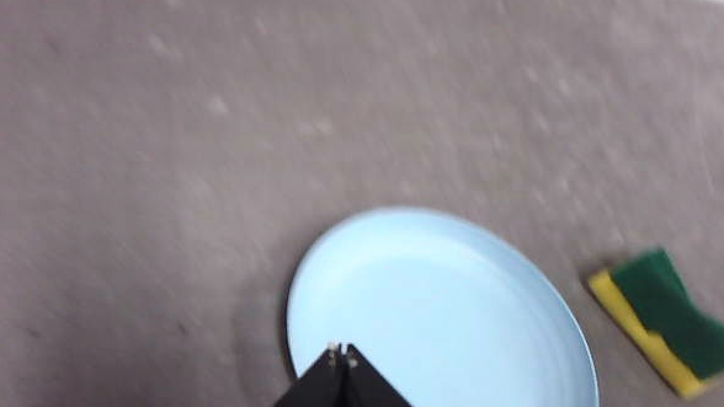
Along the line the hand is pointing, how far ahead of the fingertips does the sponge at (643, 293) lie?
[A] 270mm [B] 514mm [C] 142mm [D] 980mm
[A] 270mm
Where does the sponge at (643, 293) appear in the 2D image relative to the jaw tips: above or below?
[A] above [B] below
[A] above
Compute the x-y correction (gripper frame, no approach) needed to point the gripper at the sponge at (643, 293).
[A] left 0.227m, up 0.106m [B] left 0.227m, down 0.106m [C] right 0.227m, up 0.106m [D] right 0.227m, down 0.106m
[D] right 0.227m, down 0.106m
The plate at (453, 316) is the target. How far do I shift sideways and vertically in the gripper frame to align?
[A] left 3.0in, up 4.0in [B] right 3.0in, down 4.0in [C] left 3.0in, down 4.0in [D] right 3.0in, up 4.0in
[B] right 3.0in, down 4.0in
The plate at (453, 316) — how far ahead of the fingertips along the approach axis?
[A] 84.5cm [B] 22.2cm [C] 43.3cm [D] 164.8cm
[B] 22.2cm
